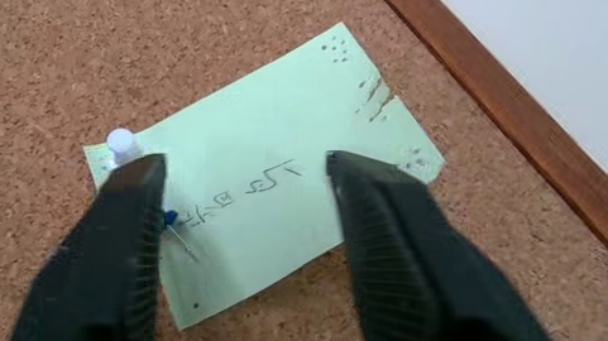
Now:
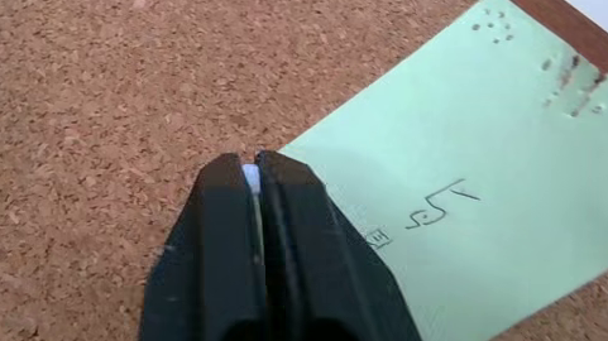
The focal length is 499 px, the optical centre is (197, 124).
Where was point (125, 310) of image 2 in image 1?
[12, 235]
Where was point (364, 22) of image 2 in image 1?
[264, 17]
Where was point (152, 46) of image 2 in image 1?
[72, 24]
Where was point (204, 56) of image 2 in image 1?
[115, 36]
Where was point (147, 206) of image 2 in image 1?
[43, 156]
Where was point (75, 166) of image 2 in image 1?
out of view
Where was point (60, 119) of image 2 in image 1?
out of view
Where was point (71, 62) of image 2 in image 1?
out of view
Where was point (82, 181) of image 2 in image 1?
out of view
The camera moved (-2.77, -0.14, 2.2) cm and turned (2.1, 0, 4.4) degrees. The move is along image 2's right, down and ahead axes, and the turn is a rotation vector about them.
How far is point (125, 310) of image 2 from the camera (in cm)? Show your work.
Match in image 1: (12, 235)
Lens distortion: small
Without the rotation = (12, 235) rotated by (-2.1, 0, -4.4) degrees = (20, 268)
Parallax in x = 20 − 125 = -105 px
Pixels from centre = 20 − 197 = -177 px
Depth = (focal length × move right − pixels from centre × move ahead) / parallax = (499 × (-2.77) − (-177) × 2.2) / (-105) = (-1382.23 − (-389.4)) / (-105) = -992.83 / (-105) = 9.5 cm
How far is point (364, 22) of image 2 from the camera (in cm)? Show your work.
Match in image 1: (264, 17)
Lens distortion: small
Without the rotation = (264, 17) rotated by (-2.1, 0, -4.4) degrees = (256, 31)
Parallax in x = 256 − 364 = -108 px
Pixels from centre = 256 − 197 = 59 px
Depth = (focal length × move right − pixels from centre × move ahead) / parallax = (499 × (-2.77) − 59 × 2.2) / (-108) = (-1382.23 − 129.8) / (-108) = -1512.03 / (-108) = 14.0 cm
